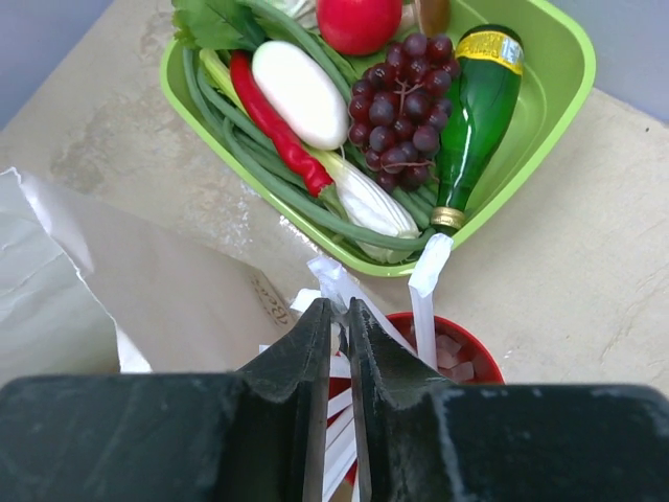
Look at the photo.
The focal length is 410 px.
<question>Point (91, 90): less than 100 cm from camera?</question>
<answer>Yes</answer>
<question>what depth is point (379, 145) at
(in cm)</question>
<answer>The z-distance from the camera to point (379, 145) is 32.6 cm.</answer>
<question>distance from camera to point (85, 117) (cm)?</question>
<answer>Measured from the camera, point (85, 117) is 51.7 cm away.</answer>
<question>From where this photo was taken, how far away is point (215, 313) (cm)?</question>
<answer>Measured from the camera, point (215, 313) is 24.3 cm away.</answer>
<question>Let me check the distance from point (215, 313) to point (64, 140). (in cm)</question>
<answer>The 3D distance between point (215, 313) and point (64, 140) comes to 43.0 cm.</answer>
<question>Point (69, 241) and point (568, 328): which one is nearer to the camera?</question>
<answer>Of point (69, 241) and point (568, 328), the lower depth value goes to point (69, 241).</answer>
